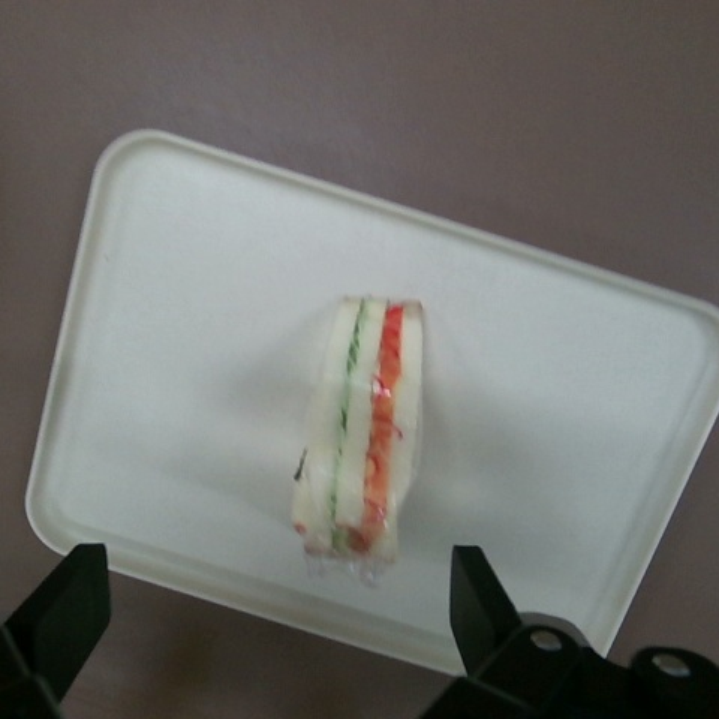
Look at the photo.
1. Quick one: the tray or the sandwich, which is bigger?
The tray
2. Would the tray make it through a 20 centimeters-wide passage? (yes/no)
No
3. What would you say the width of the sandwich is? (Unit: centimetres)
6.2 centimeters
